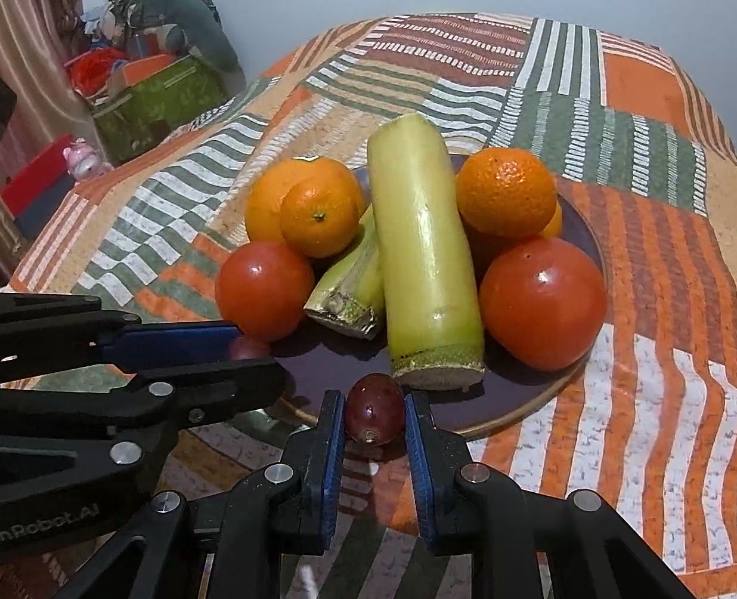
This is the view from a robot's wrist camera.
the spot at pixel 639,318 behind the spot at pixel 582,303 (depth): 3.1 cm
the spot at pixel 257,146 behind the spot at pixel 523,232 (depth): 15.7 cm
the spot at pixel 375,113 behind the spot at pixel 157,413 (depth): 23.6 cm
